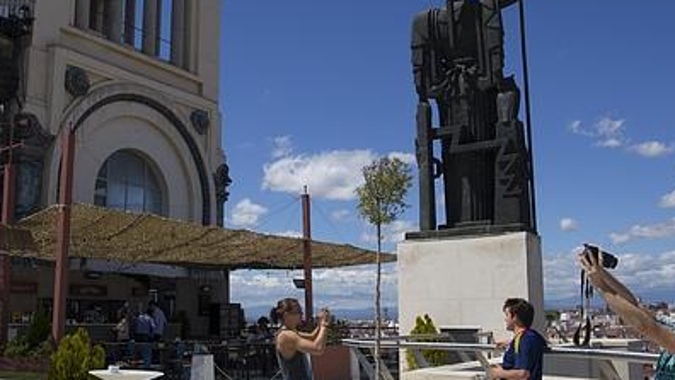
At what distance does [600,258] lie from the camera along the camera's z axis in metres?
3.63

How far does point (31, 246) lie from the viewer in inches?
407

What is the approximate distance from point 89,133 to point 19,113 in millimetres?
2578

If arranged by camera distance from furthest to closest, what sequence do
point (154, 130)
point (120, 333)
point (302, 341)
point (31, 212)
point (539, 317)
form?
point (154, 130) > point (31, 212) > point (120, 333) > point (539, 317) > point (302, 341)

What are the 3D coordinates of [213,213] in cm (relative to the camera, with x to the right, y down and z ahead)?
(-446, 86, 2825)

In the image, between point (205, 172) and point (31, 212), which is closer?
point (31, 212)

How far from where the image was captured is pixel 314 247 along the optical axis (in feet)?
66.2

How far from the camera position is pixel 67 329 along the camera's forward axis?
19.0 m

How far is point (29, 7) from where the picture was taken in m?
22.3

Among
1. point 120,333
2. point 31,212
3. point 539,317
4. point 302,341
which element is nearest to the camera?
point 302,341

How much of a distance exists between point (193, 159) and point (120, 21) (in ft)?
17.4

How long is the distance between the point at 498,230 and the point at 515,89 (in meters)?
2.23

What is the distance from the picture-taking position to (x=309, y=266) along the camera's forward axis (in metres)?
17.8

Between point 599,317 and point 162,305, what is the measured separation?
1630 cm

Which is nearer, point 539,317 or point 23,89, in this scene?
point 539,317

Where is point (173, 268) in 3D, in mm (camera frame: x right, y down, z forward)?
(-5498, 2621, 26172)

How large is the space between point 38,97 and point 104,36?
5.47m

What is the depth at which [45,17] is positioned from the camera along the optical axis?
22.6m

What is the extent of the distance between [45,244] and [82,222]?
249 centimetres

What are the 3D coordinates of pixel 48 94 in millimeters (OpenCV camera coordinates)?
(-8201, -2708, 22101)

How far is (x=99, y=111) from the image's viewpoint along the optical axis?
2372 centimetres

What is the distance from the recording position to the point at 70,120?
22480 mm

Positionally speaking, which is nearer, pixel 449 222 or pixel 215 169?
pixel 449 222
